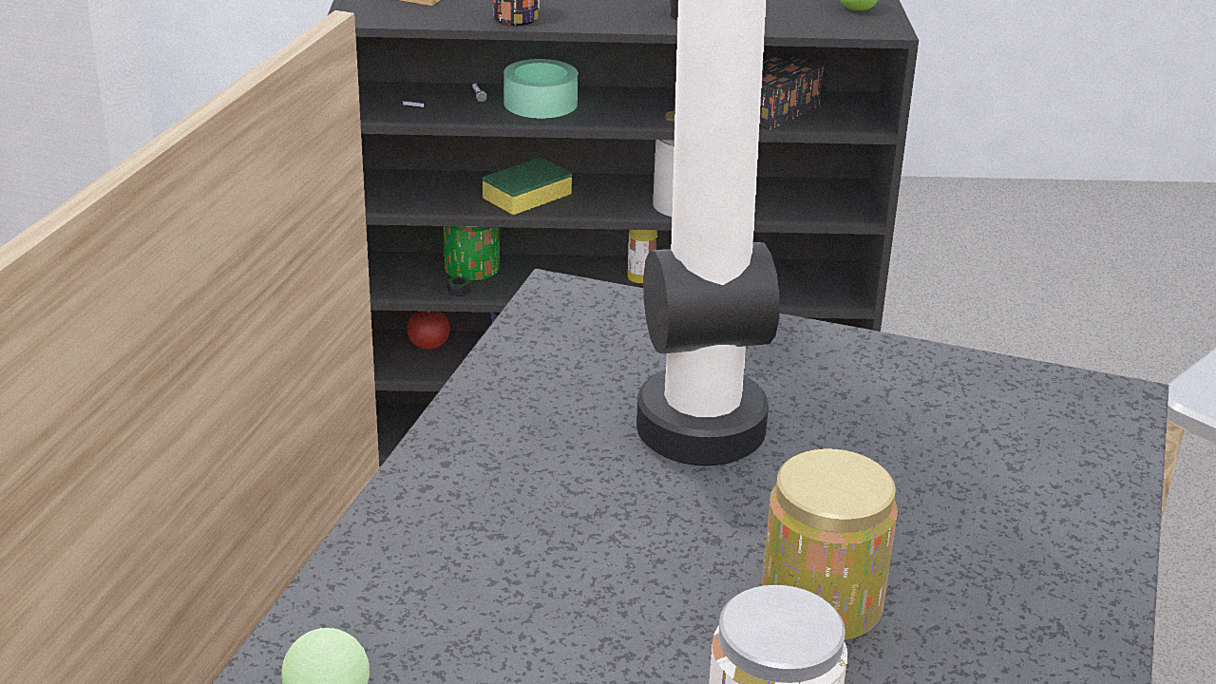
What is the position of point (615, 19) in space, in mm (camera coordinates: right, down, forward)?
(10, -451, 2289)

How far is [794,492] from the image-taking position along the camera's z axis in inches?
43.86

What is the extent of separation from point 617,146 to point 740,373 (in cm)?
122.7

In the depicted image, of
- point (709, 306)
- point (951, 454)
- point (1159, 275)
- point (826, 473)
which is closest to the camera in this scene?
point (826, 473)

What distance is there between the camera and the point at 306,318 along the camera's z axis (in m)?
1.57

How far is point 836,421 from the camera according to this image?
1.39m

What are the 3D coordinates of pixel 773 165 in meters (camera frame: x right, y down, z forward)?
(0.256, -0.272, 2.526)

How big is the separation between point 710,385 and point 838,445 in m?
0.13

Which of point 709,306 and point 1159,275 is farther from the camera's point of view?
point 1159,275

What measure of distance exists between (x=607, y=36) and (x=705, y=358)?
1.04 metres

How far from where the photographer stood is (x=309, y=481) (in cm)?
164.7

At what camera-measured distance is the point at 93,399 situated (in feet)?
4.07

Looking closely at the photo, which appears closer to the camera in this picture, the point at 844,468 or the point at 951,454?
the point at 844,468

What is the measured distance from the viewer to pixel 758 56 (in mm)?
1203

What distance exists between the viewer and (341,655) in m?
1.05

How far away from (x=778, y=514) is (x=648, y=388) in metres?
0.27

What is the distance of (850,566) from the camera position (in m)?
1.11

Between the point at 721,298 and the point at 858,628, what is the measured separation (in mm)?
278

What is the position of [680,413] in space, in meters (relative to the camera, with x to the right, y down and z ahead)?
(0.059, 0.058, 1.333)

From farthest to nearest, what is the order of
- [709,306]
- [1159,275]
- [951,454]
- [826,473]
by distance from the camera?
1. [1159,275]
2. [951,454]
3. [709,306]
4. [826,473]

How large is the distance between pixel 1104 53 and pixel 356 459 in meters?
2.27

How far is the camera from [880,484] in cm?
112.5
